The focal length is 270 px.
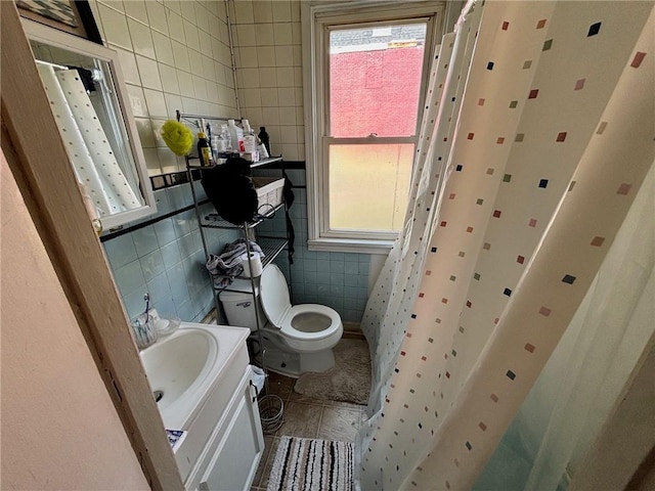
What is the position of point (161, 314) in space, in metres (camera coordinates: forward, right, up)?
(1.17, -0.73, -0.30)

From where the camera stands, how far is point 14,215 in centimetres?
27

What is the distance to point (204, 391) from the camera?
2.68 feet

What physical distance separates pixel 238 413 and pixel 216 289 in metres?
0.66

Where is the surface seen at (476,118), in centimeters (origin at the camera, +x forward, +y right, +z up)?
(65, 36, 31)

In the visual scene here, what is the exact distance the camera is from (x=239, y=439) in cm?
108

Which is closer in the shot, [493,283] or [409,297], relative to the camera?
[493,283]

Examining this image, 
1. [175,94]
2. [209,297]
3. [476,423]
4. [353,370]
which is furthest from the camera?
[353,370]

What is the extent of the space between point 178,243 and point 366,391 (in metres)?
1.42

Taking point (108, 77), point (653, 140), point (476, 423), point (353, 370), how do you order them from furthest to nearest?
point (353, 370) > point (108, 77) > point (476, 423) > point (653, 140)

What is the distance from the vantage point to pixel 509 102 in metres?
0.60

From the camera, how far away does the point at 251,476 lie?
1208mm

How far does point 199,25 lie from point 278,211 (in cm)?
108

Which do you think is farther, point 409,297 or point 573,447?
point 409,297

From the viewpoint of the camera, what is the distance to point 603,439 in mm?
321

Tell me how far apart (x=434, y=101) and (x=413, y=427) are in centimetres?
130

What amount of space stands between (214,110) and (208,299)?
3.43ft

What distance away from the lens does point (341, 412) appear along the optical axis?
1.60 metres

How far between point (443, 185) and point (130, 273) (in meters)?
1.13

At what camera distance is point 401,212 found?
1933 millimetres

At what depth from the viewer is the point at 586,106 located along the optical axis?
1.45ft

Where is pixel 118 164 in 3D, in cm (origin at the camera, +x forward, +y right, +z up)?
(95, -74, 29)

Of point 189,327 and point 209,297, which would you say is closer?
point 189,327
